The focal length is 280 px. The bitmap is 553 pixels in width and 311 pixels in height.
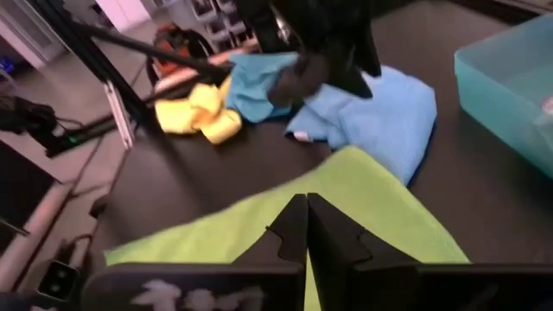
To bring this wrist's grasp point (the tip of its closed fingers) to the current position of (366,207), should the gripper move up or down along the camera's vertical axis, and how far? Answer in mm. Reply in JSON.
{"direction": "down", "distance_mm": 34}

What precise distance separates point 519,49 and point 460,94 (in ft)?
0.26

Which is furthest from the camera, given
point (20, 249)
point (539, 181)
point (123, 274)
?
point (20, 249)

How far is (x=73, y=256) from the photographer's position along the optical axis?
0.39m

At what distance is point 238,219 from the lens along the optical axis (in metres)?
0.35

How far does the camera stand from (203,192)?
409mm

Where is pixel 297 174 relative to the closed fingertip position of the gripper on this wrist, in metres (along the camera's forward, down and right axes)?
(0.258, 0.003, 0.016)

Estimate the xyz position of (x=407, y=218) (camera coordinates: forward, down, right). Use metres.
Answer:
(0.270, 0.059, 0.126)

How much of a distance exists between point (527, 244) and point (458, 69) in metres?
0.19

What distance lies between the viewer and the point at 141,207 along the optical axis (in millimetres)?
435

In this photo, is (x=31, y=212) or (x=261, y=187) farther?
(x=31, y=212)

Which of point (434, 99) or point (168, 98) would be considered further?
point (168, 98)

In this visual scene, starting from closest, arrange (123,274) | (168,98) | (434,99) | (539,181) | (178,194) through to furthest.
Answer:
(123,274), (539,181), (434,99), (178,194), (168,98)

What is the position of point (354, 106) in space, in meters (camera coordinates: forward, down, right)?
(0.379, -0.069, 0.104)

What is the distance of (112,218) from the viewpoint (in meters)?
0.45

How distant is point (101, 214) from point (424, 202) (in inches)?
18.82

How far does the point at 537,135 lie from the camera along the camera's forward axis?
0.800 ft

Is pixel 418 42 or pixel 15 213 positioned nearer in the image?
pixel 418 42

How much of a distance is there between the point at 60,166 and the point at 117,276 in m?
3.40

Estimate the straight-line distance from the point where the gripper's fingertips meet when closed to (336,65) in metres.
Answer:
0.17

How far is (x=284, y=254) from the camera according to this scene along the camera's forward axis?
0.198 feet

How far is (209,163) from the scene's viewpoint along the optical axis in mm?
453

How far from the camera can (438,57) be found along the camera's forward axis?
436mm

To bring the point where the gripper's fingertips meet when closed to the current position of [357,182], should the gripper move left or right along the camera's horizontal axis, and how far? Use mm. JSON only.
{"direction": "right", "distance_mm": 81}

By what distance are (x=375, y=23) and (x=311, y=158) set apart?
0.40 meters

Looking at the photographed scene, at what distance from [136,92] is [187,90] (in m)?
0.12

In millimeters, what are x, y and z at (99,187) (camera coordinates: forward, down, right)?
(2289, 247, -1468)
